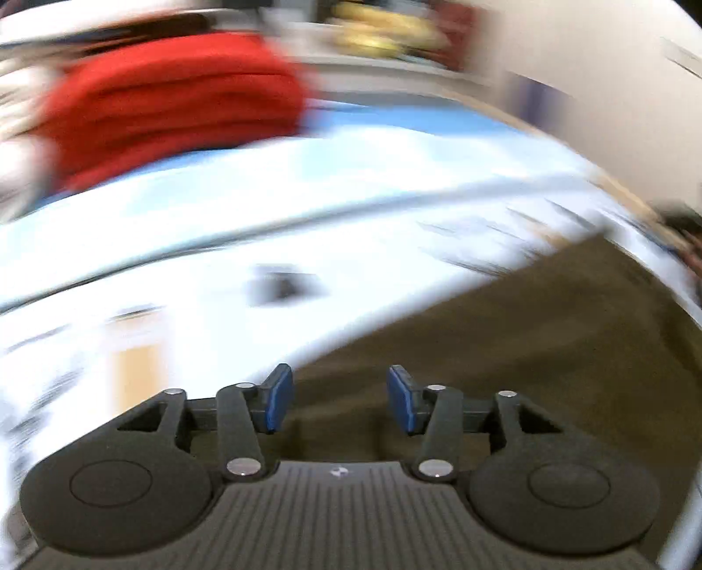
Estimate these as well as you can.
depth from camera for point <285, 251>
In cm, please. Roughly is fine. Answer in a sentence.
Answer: Its depth is about 39 cm.
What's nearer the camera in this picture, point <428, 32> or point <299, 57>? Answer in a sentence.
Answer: Pretty sure it's point <299, 57>.
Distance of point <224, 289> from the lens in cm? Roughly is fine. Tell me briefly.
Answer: Roughly 33 cm from the viewpoint.
